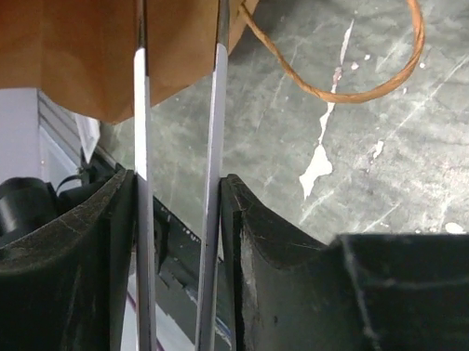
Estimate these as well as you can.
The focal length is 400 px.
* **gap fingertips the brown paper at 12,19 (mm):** 185
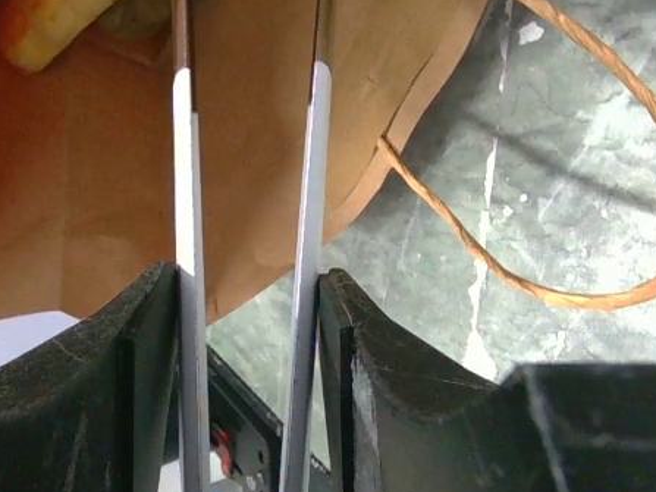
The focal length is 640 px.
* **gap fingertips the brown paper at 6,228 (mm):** 165
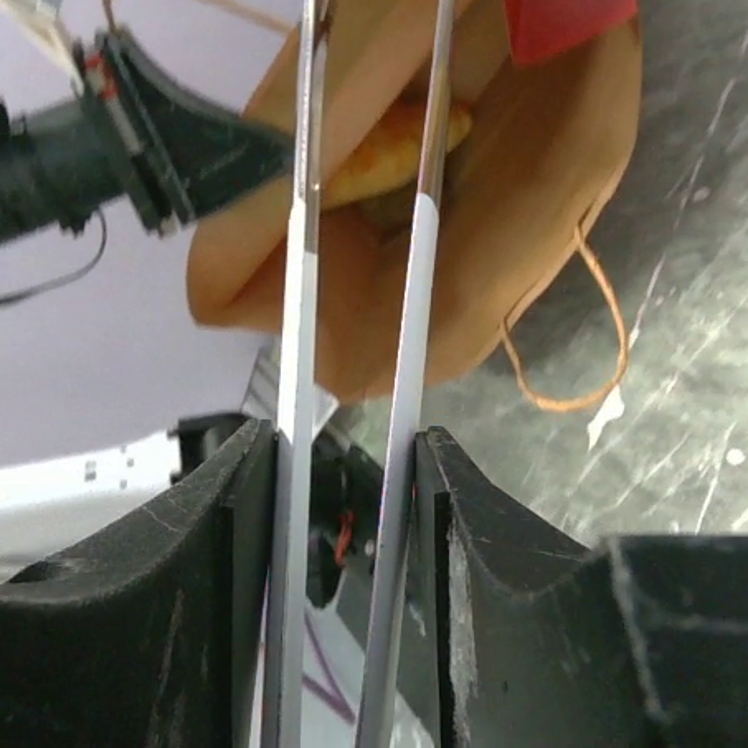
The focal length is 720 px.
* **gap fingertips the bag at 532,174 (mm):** 329
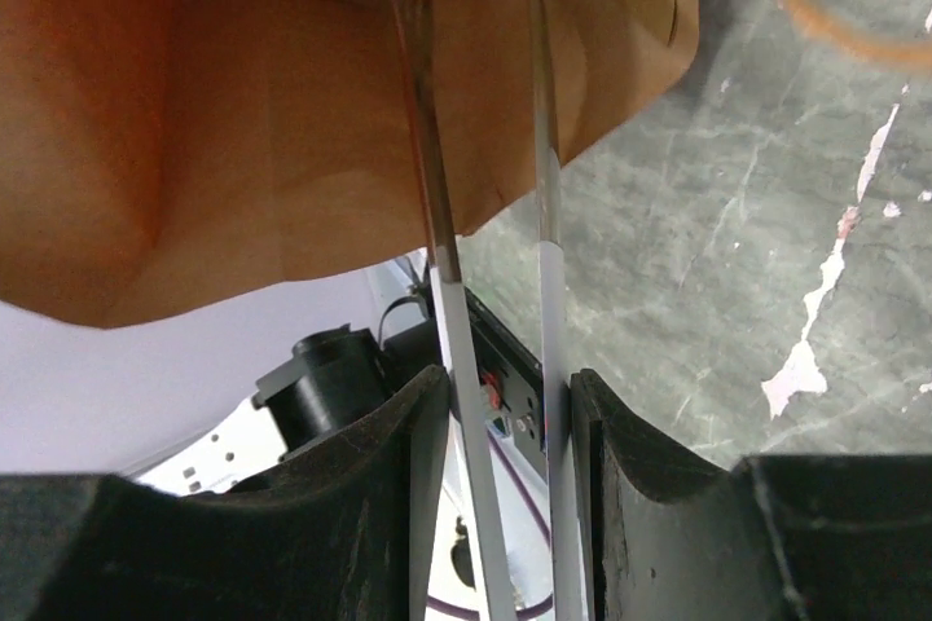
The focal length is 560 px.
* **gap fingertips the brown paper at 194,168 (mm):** 136
